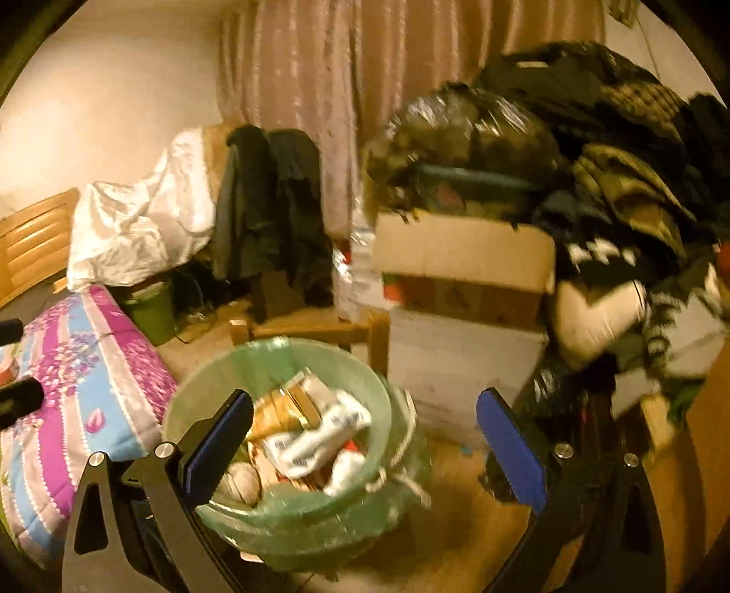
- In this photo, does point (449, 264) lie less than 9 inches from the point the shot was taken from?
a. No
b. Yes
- a
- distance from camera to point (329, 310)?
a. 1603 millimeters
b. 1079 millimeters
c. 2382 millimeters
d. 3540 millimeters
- a
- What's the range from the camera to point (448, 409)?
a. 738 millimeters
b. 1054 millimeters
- a
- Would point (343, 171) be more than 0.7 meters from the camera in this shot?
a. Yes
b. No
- a
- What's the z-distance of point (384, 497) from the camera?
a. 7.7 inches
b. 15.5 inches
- a
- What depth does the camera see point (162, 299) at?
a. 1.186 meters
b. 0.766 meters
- a
